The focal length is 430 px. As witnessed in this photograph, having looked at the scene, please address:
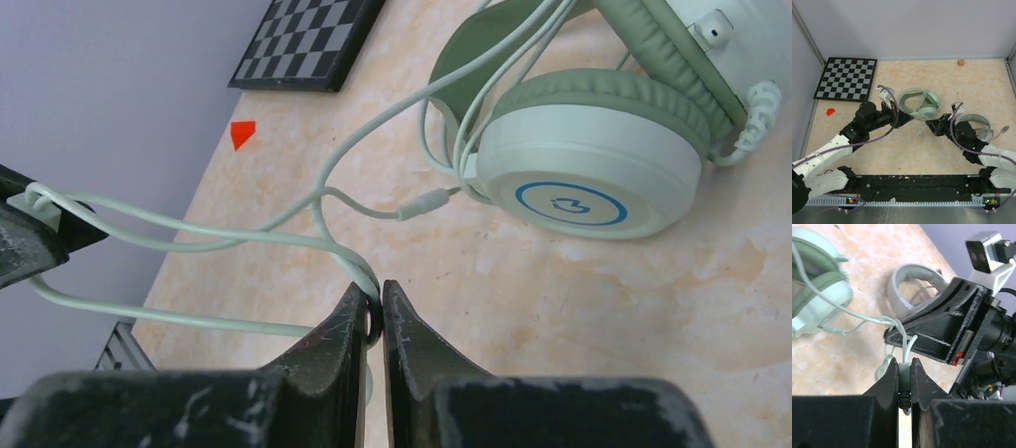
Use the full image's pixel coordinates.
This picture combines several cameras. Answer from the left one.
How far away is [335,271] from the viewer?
38.2cm

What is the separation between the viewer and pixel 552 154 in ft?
0.571

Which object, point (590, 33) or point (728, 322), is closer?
point (728, 322)

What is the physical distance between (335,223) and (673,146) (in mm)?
294

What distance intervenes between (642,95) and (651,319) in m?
0.113

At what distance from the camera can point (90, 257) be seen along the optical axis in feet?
2.080

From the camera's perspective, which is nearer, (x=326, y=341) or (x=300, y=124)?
(x=326, y=341)

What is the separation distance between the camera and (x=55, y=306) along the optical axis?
61.7 centimetres

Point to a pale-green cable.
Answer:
[218,233]

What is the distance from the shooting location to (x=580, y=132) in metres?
0.169

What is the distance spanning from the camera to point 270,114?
59.3 centimetres

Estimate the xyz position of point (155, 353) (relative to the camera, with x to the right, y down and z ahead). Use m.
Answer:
(-0.320, 0.172, 0.556)

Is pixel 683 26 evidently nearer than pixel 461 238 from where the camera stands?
Yes

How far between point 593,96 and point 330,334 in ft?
0.462

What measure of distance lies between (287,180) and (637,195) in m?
0.393

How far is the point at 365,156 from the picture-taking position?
416 mm

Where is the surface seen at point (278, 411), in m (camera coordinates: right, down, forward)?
(-0.010, 0.016, 0.036)

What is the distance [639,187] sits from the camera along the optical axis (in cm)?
17.0
